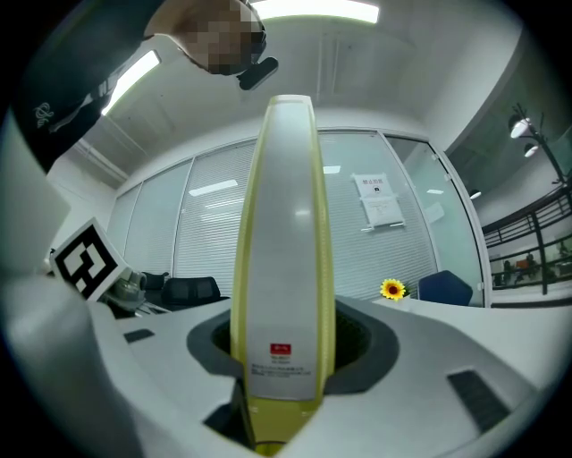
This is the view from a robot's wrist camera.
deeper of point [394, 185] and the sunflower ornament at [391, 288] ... point [394, 185]
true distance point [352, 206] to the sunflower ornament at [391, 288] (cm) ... 68.1
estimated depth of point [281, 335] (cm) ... 5.5
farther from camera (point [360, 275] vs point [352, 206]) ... point [352, 206]
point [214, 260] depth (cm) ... 92.0
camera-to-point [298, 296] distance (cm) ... 6.3
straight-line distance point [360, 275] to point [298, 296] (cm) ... 93.1
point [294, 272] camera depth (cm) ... 6.8
